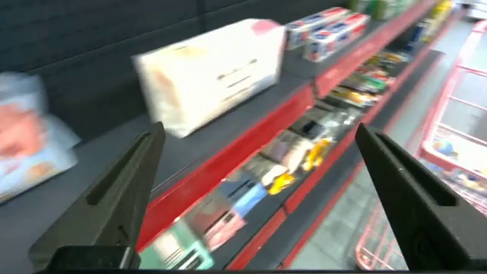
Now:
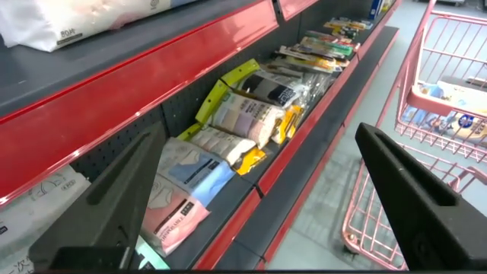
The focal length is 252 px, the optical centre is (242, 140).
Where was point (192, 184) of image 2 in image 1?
[234, 198]
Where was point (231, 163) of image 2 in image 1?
[265, 184]
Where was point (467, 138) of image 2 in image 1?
[474, 189]
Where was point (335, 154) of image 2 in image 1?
[359, 177]
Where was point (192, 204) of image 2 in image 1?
[233, 214]
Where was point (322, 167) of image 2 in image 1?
[344, 188]
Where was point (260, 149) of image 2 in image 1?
[290, 174]
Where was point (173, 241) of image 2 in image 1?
[217, 242]
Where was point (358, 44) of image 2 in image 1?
[392, 78]
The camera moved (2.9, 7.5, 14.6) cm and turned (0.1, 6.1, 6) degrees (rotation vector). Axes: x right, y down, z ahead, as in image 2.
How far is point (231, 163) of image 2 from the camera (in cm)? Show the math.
Same point in image 1: (265, 184)
Lens distortion: small
Corrected for the turn = (265, 184) rotated by (-0.1, -6.1, -6) degrees = (243, 183)
Parallax in y = 183 - 163 = 20 px
Pixels from centre = 183 - 140 = 43 px
Depth = (focal length * move down - pixels from centre * move ahead) / parallax = (252 * 7.5 - 43 * 14.6) / 20 = (1890 - 627.8) / 20 = 1262.2 / 20 = 63.1 cm
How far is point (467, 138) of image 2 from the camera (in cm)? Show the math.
Same point in image 1: (474, 189)
Lens distortion: small
Corrected for the turn = (474, 189) rotated by (-0.1, -6.1, -6) degrees = (432, 164)
Parallax in x = 432 - 467 = -35 px
Pixels from centre = 432 - 242 = 190 px
Depth = (focal length * move right - pixels from centre * move ahead) / parallax = (252 * 2.9 - 190 * 14.6) / (-35) = (730.8 - 2774) / (-35) = -2043.2 / (-35) = 58.4 cm
